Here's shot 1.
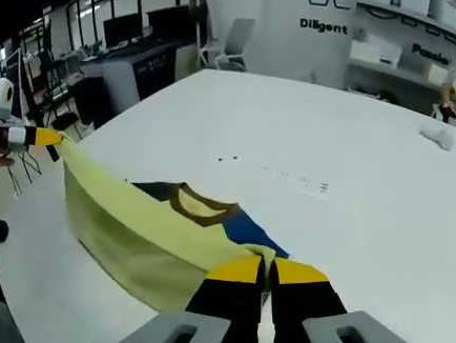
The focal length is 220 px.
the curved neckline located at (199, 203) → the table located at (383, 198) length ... 0.36 meters
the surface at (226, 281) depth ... 0.09 meters
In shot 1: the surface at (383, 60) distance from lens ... 1.45 meters
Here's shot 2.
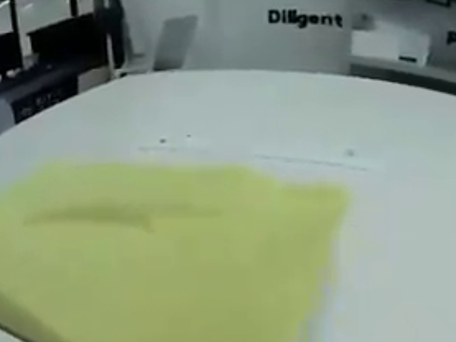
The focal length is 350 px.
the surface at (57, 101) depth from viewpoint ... 2.14 meters
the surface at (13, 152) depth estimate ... 0.51 meters
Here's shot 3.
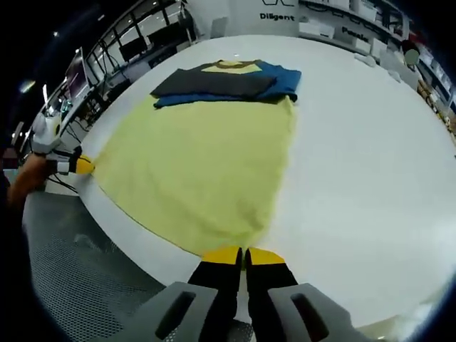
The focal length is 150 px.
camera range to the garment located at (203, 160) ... 0.17 meters
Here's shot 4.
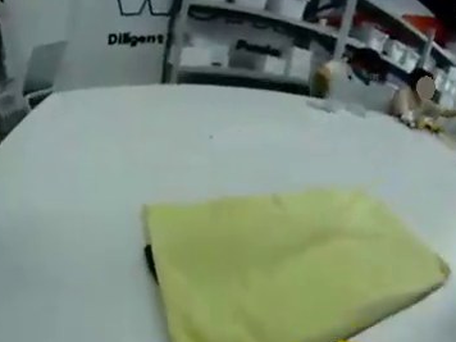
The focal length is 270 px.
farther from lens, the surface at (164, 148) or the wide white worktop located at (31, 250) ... the surface at (164, 148)
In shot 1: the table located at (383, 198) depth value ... 0.36 meters
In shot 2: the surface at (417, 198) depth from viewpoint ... 0.29 meters
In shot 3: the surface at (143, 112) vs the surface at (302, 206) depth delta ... 0.13 meters
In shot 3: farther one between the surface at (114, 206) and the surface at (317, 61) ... the surface at (317, 61)
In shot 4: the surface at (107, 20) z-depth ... 2.08 meters
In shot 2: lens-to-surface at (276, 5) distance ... 2.36 meters
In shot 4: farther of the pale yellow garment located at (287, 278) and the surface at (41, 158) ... the surface at (41, 158)
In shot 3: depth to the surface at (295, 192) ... 0.14 meters
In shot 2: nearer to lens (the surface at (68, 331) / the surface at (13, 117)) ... the surface at (68, 331)
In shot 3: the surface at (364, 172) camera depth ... 0.14 meters
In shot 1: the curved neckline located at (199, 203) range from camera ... 0.39 meters
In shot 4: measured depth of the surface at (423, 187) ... 0.53 meters
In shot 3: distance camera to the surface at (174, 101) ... 0.25 meters
